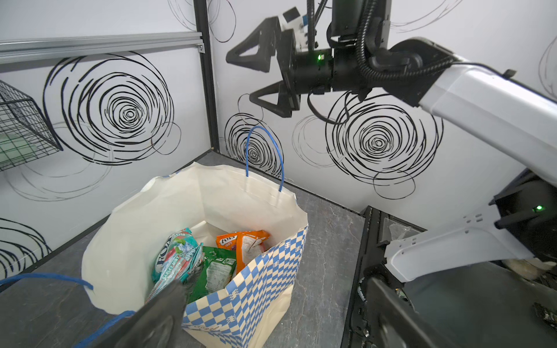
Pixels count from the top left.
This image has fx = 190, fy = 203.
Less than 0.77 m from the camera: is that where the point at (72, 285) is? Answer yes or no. yes
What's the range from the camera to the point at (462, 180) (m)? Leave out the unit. 0.551
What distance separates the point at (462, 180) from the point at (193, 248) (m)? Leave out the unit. 0.729
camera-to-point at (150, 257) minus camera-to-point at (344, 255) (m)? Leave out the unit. -0.162
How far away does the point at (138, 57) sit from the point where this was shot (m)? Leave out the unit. 0.558
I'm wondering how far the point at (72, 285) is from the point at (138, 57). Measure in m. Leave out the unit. 0.575
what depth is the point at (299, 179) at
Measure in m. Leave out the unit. 0.829
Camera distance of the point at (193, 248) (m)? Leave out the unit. 0.406
